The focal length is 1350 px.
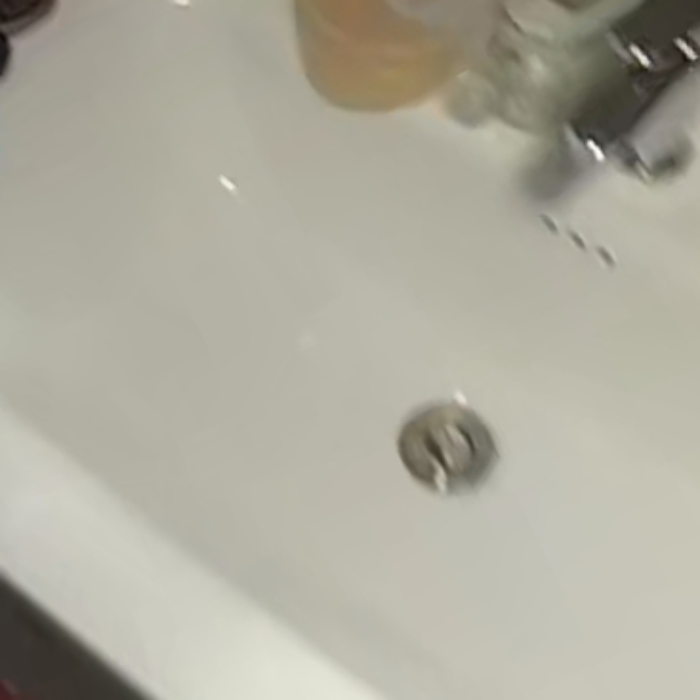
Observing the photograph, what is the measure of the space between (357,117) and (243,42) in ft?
0.29

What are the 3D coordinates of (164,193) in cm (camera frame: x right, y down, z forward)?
(-12.0, -10.2, 86.7)

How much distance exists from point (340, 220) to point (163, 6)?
0.18 metres

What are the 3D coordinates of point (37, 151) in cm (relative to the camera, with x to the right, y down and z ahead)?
(-19.9, -12.6, 84.2)

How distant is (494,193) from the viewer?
0.85m

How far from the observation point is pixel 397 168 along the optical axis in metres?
0.86

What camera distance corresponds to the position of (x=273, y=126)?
87.0cm

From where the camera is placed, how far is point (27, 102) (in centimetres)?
83.8

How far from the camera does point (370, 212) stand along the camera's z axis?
0.87 metres

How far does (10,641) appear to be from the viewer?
118.7 cm

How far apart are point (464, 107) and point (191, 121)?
174mm

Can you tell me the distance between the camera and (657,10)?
2.384 feet

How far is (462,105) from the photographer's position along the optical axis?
2.755ft

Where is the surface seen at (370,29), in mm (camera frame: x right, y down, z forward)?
(12, -189, 792)

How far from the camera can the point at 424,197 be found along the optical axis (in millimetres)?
861
